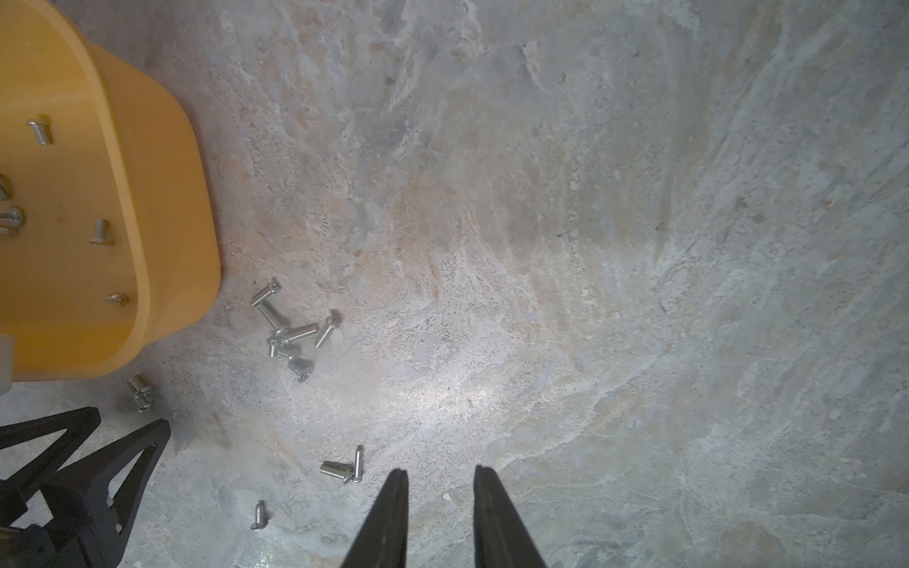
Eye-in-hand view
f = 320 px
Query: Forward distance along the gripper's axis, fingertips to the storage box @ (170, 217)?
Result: 104 millimetres
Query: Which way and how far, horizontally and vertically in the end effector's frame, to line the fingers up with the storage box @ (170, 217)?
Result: left: 143 millimetres, up: 50 millimetres
